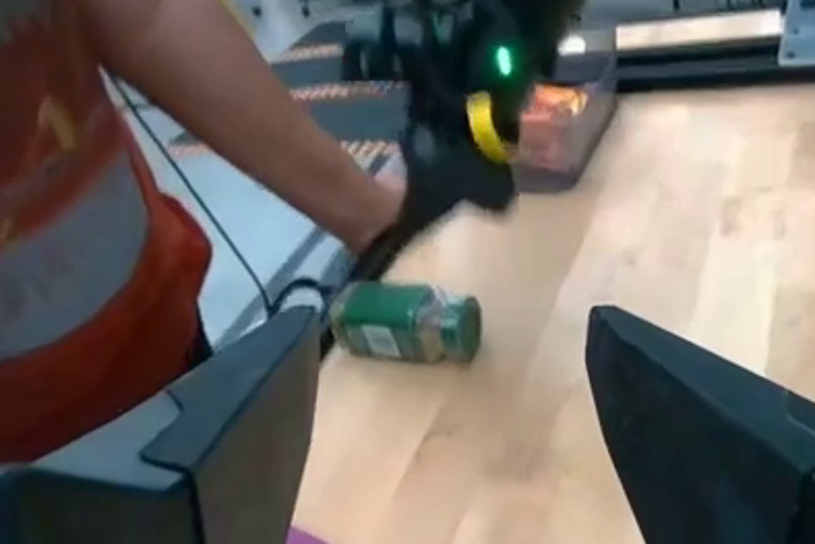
[INFO] the green-lidded spice jar at [412, 323] forward distance from tips along the tool axis: 32.7 cm
